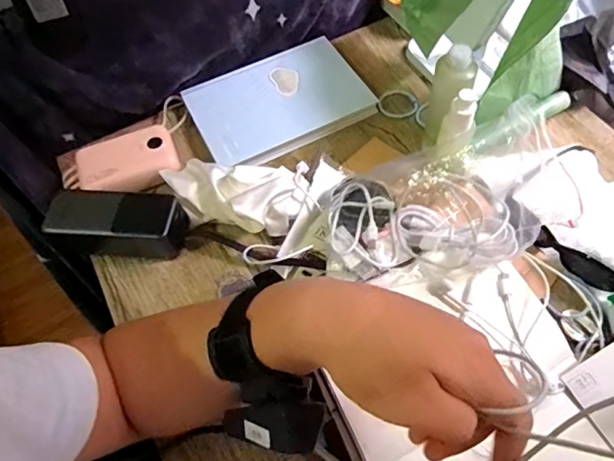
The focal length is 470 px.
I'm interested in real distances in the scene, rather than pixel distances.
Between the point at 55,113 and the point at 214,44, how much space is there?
200mm

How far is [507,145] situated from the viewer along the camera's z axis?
1.814 ft

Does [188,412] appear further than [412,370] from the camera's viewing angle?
Yes

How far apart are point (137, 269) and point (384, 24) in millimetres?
473

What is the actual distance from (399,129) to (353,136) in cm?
5.7

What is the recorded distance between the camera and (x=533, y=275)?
464 millimetres

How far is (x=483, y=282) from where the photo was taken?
430 mm

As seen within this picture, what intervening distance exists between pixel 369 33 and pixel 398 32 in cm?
4.2

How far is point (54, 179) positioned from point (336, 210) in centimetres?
37.1

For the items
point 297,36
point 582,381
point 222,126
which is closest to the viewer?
point 582,381

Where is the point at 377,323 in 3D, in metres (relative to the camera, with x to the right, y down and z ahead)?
(0.038, 0.051, 0.257)

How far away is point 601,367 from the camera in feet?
1.280

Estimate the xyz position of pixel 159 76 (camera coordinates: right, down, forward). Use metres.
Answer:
(-0.179, -0.188, 0.591)

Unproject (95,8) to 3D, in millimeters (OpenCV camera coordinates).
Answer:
(-218, -229, 504)

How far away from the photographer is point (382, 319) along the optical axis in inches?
10.12

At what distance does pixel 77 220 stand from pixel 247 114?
22.9cm

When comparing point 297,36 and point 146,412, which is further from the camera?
point 297,36

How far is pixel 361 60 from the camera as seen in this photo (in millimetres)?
649

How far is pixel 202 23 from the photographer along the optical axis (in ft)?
1.853

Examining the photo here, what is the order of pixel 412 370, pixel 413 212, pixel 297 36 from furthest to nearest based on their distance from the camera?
pixel 297 36 > pixel 413 212 > pixel 412 370

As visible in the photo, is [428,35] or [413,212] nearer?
[413,212]

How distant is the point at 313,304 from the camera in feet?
0.912

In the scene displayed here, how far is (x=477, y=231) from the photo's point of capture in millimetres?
432
